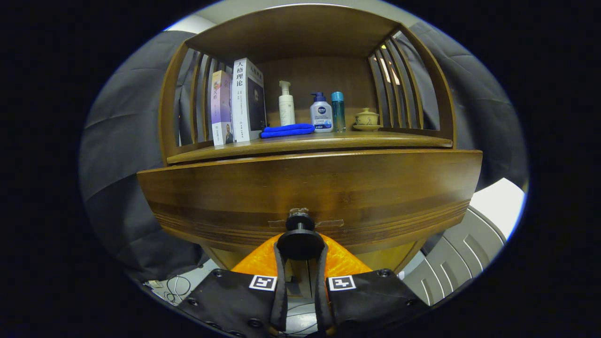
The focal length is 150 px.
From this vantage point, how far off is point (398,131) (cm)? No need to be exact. The depth of point (398,131) is 35 cm.
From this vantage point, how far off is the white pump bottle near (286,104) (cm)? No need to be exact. The depth of the white pump bottle near (286,104) is 39 cm.
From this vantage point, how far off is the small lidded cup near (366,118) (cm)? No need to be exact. The depth of the small lidded cup near (366,118) is 39 cm.
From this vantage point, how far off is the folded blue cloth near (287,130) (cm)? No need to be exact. The depth of the folded blue cloth near (287,130) is 36 cm.
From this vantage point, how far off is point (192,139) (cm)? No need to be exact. The depth of point (192,139) is 29 cm.
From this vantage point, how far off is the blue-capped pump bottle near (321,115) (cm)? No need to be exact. The depth of the blue-capped pump bottle near (321,115) is 39 cm.
